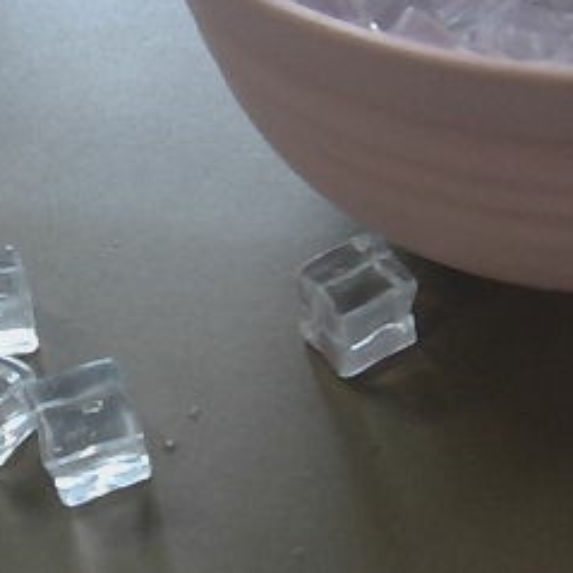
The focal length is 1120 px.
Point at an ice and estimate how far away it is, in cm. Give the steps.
Pixel: (358, 288)
Edge pixels: (328, 250), (385, 358)
Apparent size = √((385 − 328)² + (358 − 250)²) = 122 px
Physical size ≈ 2.8 cm
Distance from the camera = focal length × physical size / apparent size = 1120 × 2.8 / 122 = 25.7 cm
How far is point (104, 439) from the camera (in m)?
0.24
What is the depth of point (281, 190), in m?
0.30
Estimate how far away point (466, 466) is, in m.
0.24
